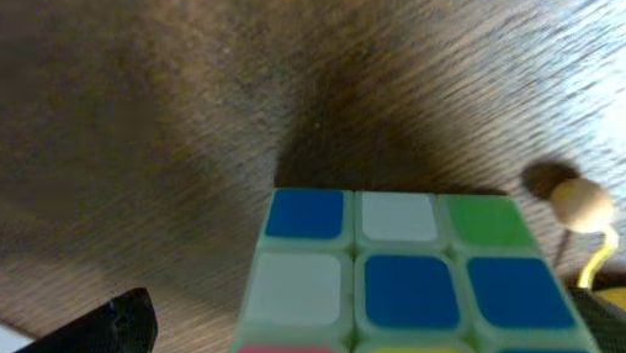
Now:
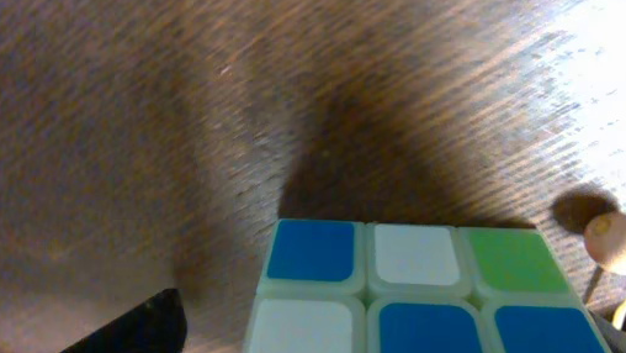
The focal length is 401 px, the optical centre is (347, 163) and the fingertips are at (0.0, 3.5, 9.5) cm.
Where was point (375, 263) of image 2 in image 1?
[361, 224]
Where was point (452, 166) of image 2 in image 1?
[431, 136]
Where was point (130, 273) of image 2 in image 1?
[136, 242]
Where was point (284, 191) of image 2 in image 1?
[279, 162]
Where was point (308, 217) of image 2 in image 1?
[302, 186]
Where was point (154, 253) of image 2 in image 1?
[159, 223]
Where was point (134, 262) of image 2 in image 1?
[140, 231]
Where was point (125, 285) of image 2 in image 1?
[132, 253]
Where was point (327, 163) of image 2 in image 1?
[318, 135]
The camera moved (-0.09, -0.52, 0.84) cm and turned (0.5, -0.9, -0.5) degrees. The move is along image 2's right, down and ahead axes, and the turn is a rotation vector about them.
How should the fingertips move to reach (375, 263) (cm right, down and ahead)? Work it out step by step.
Match in image 1: (361, 224)
Lens distortion: small
Without the rotation = (361, 224) rotated by (-0.5, 0.9, 0.5) degrees = (367, 228)
Shift in y = 228 - 263 = -35 px
Pixels from centre = 228 - 163 = 65 px
Depth = (focal length * move down - pixels from centre * move ahead) / shift = (401 * (-0.52) - 65 * 0.84) / (-35) = (-208.52 - 54.6) / (-35) = -263.12 / (-35) = 7.5 cm
Right of the camera = (x - centre x) * depth / focal length = (375 - 347) * 7.5 / 401 = 0.5 cm
Down from the camera = (y - centre y) * depth / focal length = (263 - 163) * 7.5 / 401 = 1.9 cm
Offset = (right, down, depth) - fingertips = (0.5, 1.9, 7.5) - (0.0, 3.5, 9.5) = (0.5, -1.6, -2.0) cm
Between the fingers? no
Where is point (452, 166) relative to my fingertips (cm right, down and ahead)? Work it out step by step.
Match in image 1: (431, 136)
Lens distortion: small
Without the rotation = (431, 136) rotated by (-0.5, 0.9, 0.5) degrees = (438, 140)
Shift in y = 140 - 166 = -26 px
Pixels from centre = 140 - 163 = -23 px
Depth = (focal length * move down - pixels from centre * move ahead) / shift = (401 * (-0.52) - (-23) * 0.84) / (-26) = (-208.52 - (-19.32)) / (-26) = -189.2 / (-26) = 7.3 cm
Right of the camera = (x - centre x) * depth / focal length = (452 - 347) * 7.3 / 401 = 1.9 cm
Down from the camera = (y - centre y) * depth / focal length = (166 - 163) * 7.3 / 401 = 0.1 cm
Offset = (right, down, depth) - fingertips = (1.9, 0.1, 7.3) - (0.0, 3.5, 9.5) = (1.9, -3.4, -2.2) cm
Between the fingers? no
